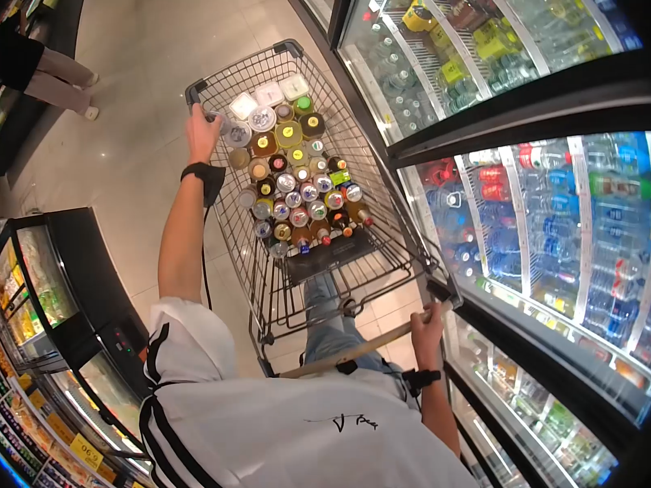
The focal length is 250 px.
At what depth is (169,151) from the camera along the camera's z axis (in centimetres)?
124.8

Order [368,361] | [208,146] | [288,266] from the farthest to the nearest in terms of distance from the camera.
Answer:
[288,266] → [368,361] → [208,146]

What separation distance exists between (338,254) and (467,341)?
99.0 centimetres

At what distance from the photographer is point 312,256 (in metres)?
0.780

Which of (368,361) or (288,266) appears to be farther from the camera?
(288,266)

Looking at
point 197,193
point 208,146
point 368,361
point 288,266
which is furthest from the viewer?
point 288,266

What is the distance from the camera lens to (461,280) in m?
1.038

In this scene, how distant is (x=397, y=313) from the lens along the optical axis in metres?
1.502

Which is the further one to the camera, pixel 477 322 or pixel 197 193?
pixel 477 322

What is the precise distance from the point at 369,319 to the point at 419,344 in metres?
1.056

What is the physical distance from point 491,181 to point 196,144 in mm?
907

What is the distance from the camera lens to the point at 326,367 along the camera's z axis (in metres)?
0.543

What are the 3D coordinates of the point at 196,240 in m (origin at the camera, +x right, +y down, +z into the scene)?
(-0.204, -0.005, 0.359)

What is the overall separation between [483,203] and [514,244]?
209 millimetres

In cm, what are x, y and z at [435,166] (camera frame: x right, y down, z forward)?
(50.9, -35.2, 103.2)

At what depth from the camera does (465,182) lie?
2.711 feet

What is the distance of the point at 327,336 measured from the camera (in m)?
0.709

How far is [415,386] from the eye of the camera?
1.547 feet

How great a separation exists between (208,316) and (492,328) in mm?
833

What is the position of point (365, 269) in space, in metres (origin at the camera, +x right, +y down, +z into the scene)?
(0.202, 0.126, 1.249)

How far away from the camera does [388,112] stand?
94.3cm

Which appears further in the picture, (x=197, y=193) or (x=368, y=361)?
(x=368, y=361)

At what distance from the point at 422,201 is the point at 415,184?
0.084m
